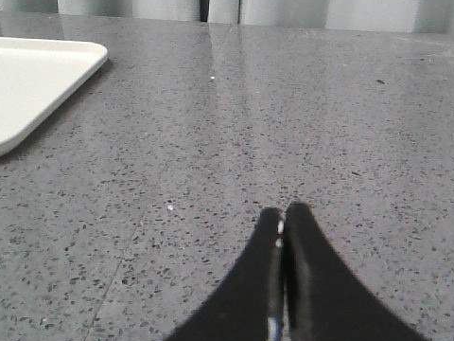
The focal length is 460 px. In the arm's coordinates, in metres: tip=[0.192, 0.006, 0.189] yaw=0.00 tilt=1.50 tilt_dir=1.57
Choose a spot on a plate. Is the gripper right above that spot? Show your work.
Plate: pixel (28, 87)
Where the gripper would land: below the picture
Error right in the picture ≈ -0.215 m
Error up in the picture ≈ 0.273 m
Picture right, in the arm's axes = (cos(yaw), sin(yaw)) = (cos(0.00), sin(0.00)) = (1.000, 0.000)
Picture up, in the arm's axes = (-sin(yaw), cos(yaw)) = (0.000, 1.000)
Move = error right × picture right + error up × picture up = -0.215 × (1.000, 0.000) + 0.273 × (0.000, 1.000) = (-0.215, 0.273) m
New position = tip + move = (0.192, 0.006) + (-0.215, 0.273) = (-0.023, 0.279) m
Length of the move = √((-0.215)² + 0.273²) = 0.347 m
Lined up (within 0.02 m)? 0.347 ≥ 0.02, so no
